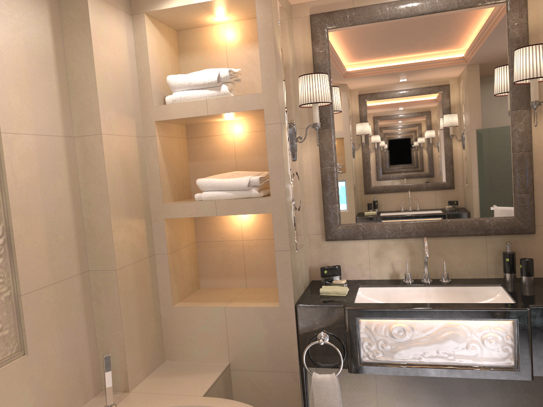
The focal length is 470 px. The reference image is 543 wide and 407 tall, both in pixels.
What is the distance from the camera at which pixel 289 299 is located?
2.40m

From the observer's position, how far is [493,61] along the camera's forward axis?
8.15 ft

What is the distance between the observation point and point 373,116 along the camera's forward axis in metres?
2.67

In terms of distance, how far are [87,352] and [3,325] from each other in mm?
508

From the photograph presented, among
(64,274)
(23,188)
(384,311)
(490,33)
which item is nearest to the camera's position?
(23,188)

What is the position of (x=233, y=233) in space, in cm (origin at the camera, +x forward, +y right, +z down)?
(285, -23, 18)

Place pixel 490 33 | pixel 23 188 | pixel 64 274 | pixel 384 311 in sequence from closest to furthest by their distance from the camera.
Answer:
pixel 23 188
pixel 64 274
pixel 384 311
pixel 490 33

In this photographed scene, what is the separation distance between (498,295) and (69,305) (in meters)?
2.14

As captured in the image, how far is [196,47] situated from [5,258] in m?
1.61

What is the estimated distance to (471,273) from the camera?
104 inches

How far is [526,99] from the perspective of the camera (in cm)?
245

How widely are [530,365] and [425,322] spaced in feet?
1.55

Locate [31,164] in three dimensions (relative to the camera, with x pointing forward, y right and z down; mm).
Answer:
(1941, -993, -163)

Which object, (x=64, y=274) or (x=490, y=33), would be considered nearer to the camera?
(x=64, y=274)

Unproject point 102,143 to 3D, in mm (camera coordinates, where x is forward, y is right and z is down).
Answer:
(2173, -781, -278)

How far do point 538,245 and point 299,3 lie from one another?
6.22 feet

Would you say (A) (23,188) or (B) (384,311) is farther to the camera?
(B) (384,311)

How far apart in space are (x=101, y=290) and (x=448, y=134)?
1.98 metres

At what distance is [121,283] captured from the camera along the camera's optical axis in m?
2.25

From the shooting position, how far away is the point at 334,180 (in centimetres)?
275

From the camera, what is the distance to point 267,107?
2335 mm

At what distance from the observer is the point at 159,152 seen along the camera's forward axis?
8.31 feet

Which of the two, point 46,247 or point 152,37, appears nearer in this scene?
point 46,247
